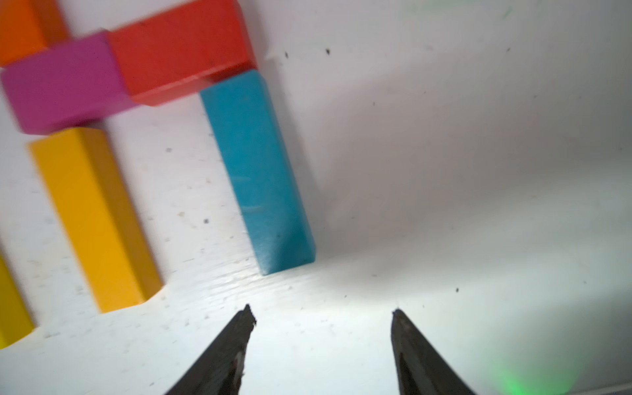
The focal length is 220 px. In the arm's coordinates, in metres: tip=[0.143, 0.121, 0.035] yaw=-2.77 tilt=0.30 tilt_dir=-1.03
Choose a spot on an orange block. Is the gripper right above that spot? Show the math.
Orange block: at (73, 157)
Going straight down, the gripper lands at: (319, 280)
Error right in the picture ≈ -0.118 m
Error up in the picture ≈ 0.064 m
Picture right, in the arm's axes = (cos(yaw), sin(yaw)) = (cos(-2.77), sin(-2.77)) = (-0.932, -0.363)
Picture up, in the arm's axes = (-sin(yaw), cos(yaw)) = (0.363, -0.932)
Move = error right × picture right + error up × picture up = -0.118 × (-0.932, -0.363) + 0.064 × (0.363, -0.932) = (0.133, -0.017) m
Goal = tip + move = (0.143, 0.121) + (0.133, -0.017) = (0.276, 0.104) m
Length of the move = √(0.133² + (-0.017)²) = 0.134 m
Lined up (within 0.02 m)? 0.134 ≥ 0.02, so no
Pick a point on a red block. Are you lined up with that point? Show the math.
Red block: at (187, 48)
Going straight down, the gripper lands at: (319, 280)
Error right in the picture ≈ -0.058 m
Error up in the picture ≈ 0.107 m
Picture right, in the arm's axes = (cos(yaw), sin(yaw)) = (cos(-2.77), sin(-2.77)) = (-0.932, -0.363)
Picture up, in the arm's axes = (-sin(yaw), cos(yaw)) = (0.363, -0.932)
Move = error right × picture right + error up × picture up = -0.058 × (-0.932, -0.363) + 0.107 × (0.363, -0.932) = (0.093, -0.079) m
Goal = tip + move = (0.143, 0.121) + (0.093, -0.079) = (0.236, 0.042) m
Length of the move = √(0.093² + (-0.079)²) = 0.122 m
Lined up (within 0.02 m)? 0.122 ≥ 0.02, so no
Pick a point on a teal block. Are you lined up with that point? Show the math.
Teal block: at (238, 103)
Going straight down, the gripper lands at: (319, 280)
Error right in the picture ≈ -0.037 m
Error up in the picture ≈ 0.086 m
Picture right, in the arm's axes = (cos(yaw), sin(yaw)) = (cos(-2.77), sin(-2.77)) = (-0.932, -0.363)
Picture up, in the arm's axes = (-sin(yaw), cos(yaw)) = (0.363, -0.932)
Move = error right × picture right + error up × picture up = -0.037 × (-0.932, -0.363) + 0.086 × (0.363, -0.932) = (0.066, -0.067) m
Goal = tip + move = (0.143, 0.121) + (0.066, -0.067) = (0.209, 0.054) m
Length of the move = √(0.066² + (-0.067)²) = 0.094 m
Lined up (within 0.02 m)? 0.094 ≥ 0.02, so no
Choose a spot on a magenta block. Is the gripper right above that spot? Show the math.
Magenta block: at (64, 87)
Going straight down, the gripper lands at: (319, 280)
Error right in the picture ≈ -0.116 m
Error up in the picture ≈ 0.093 m
Picture right, in the arm's axes = (cos(yaw), sin(yaw)) = (cos(-2.77), sin(-2.77)) = (-0.932, -0.363)
Picture up, in the arm's axes = (-sin(yaw), cos(yaw)) = (0.363, -0.932)
Move = error right × picture right + error up × picture up = -0.116 × (-0.932, -0.363) + 0.093 × (0.363, -0.932) = (0.142, -0.045) m
Goal = tip + move = (0.143, 0.121) + (0.142, -0.045) = (0.285, 0.076) m
Length of the move = √(0.142² + (-0.045)²) = 0.149 m
Lined up (within 0.02 m)? 0.149 ≥ 0.02, so no
